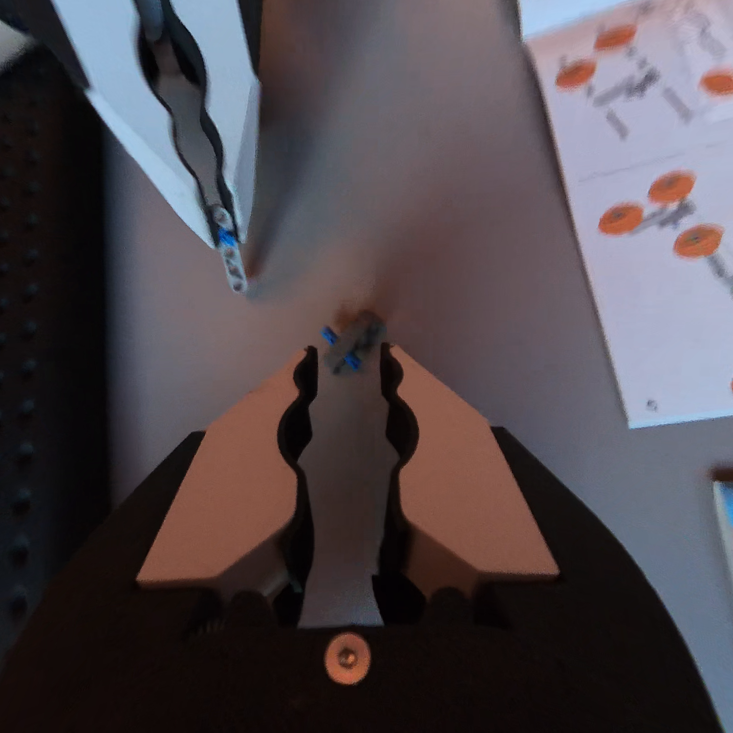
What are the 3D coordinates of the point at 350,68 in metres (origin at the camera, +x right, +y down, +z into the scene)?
(-0.009, -0.159, 0.221)

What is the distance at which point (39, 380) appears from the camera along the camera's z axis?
0.640 feet

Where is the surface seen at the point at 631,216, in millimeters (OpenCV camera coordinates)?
(107, -59, 165)

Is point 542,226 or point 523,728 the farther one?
point 542,226

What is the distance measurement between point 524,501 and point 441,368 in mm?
98

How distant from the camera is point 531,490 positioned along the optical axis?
0.078 m

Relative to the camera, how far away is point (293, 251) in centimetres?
20.3

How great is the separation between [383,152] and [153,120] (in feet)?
0.340

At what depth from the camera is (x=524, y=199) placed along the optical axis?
7.07 inches

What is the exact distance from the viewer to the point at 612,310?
0.159 m

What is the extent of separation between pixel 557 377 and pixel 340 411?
0.091 m

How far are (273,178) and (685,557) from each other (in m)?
0.244

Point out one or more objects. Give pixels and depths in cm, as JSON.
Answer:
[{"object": "open instruction booklet", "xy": [678, 220], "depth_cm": 16.1}, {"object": "small grey building beam", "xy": [231, 245], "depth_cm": 17.9}]

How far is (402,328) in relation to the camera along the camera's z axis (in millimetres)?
179

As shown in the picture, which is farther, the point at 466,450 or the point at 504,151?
the point at 504,151

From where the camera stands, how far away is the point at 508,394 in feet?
0.530

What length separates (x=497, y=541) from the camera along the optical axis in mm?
68

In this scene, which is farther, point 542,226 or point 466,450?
point 542,226
